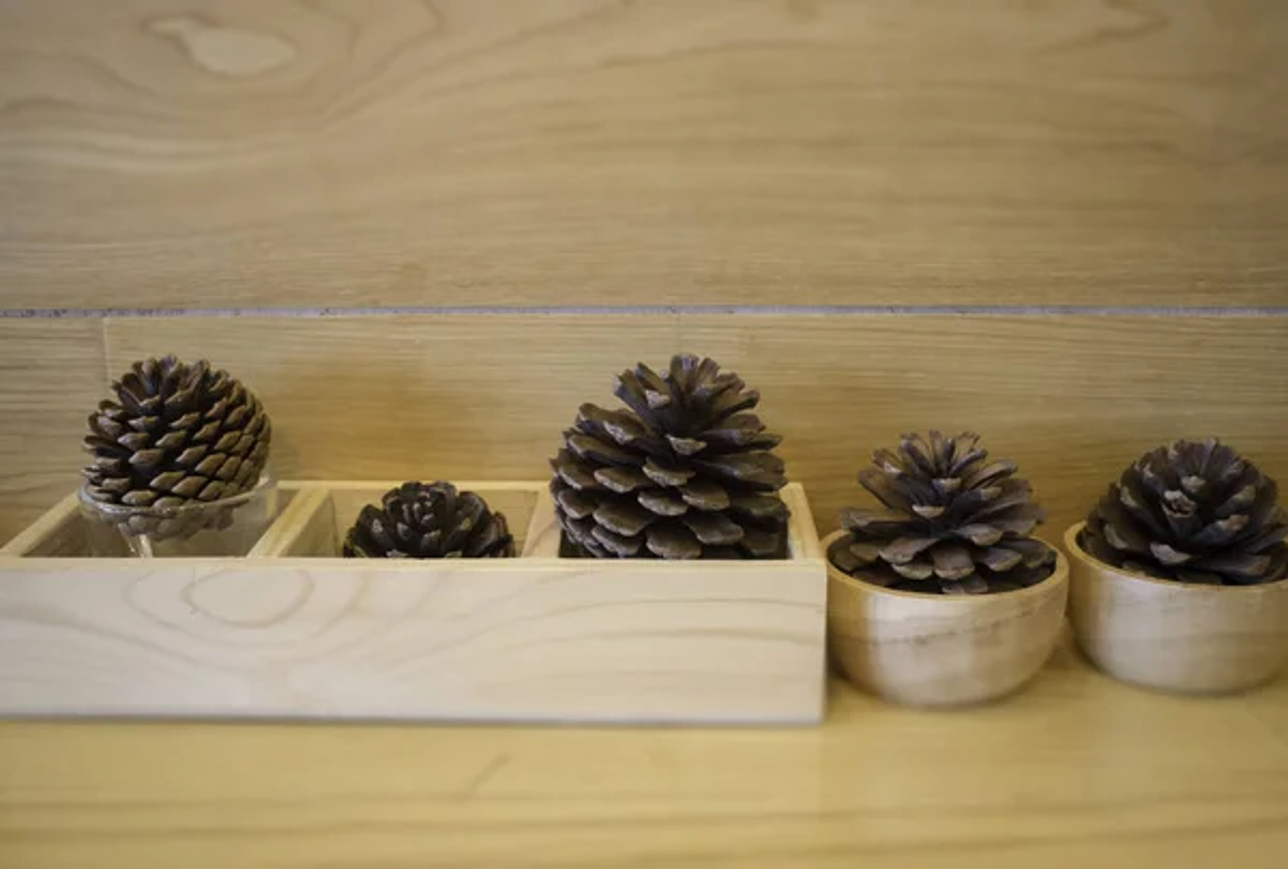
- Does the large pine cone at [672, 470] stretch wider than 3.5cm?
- Yes.
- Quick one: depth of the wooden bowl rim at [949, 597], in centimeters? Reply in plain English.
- The wooden bowl rim at [949, 597] sits about 59.9cm away.
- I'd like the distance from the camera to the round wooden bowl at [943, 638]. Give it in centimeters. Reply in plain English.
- Around 60.4cm.
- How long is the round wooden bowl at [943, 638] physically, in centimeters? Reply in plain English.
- That's around 8.2cm.
